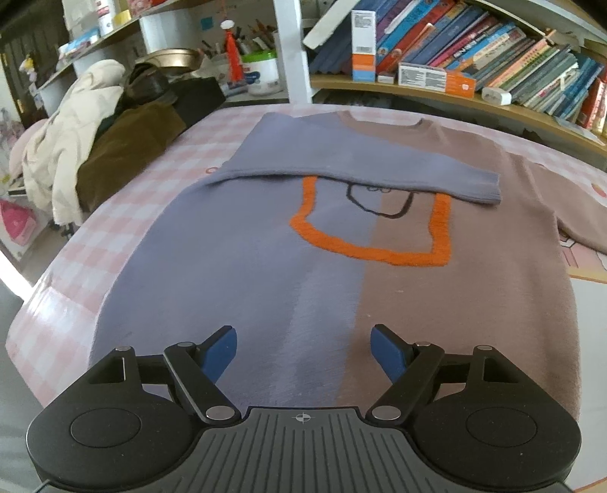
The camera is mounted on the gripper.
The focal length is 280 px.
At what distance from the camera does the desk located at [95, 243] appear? Around 272 mm.
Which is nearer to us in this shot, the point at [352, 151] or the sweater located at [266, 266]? The closer one is the sweater located at [266, 266].
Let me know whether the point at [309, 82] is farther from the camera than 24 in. no
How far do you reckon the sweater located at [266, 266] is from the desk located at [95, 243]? Around 234 mm, point to point.
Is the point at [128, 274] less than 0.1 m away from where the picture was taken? no
